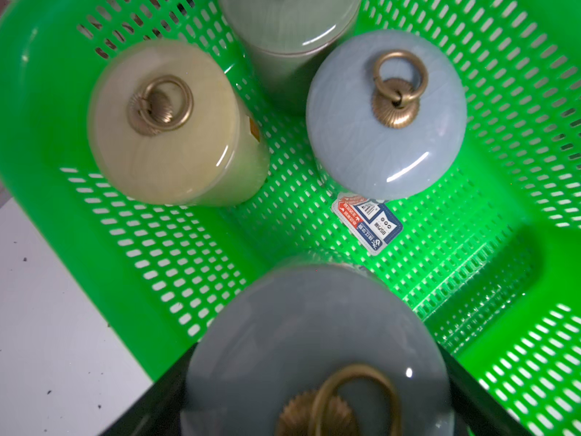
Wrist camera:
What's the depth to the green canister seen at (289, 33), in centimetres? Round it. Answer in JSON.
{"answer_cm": 12}
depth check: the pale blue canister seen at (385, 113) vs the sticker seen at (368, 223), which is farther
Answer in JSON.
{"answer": "sticker"}
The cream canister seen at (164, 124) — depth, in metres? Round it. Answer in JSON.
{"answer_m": 0.11}
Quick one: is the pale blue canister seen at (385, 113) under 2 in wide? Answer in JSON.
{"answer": false}
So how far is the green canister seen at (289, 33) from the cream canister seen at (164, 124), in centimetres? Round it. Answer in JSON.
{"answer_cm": 7}
